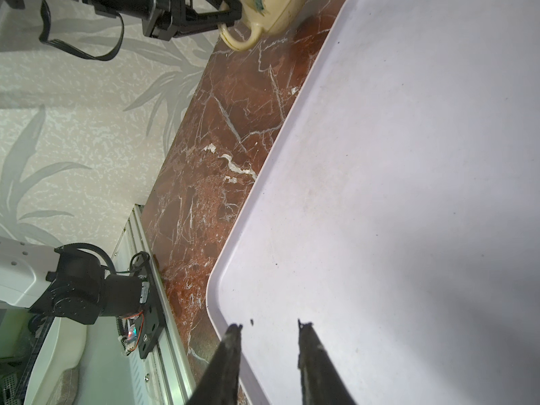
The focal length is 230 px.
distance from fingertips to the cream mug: 318 millimeters
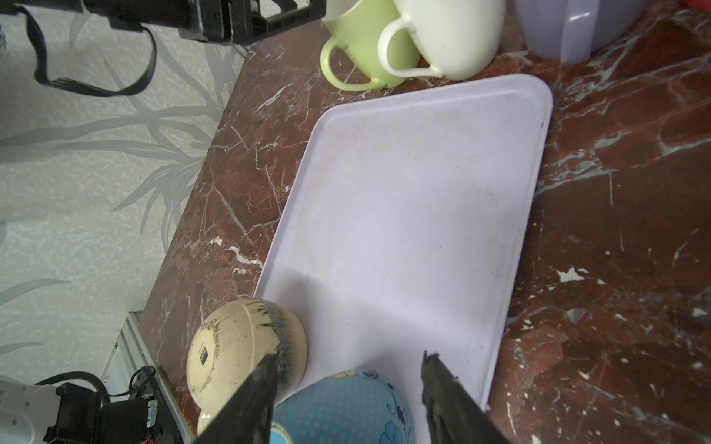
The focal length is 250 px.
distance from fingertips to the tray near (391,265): 150 millimeters
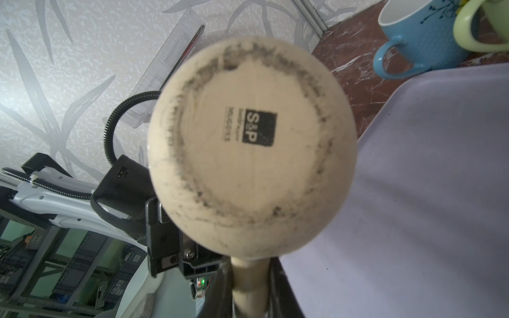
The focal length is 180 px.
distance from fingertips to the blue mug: 301 millimeters
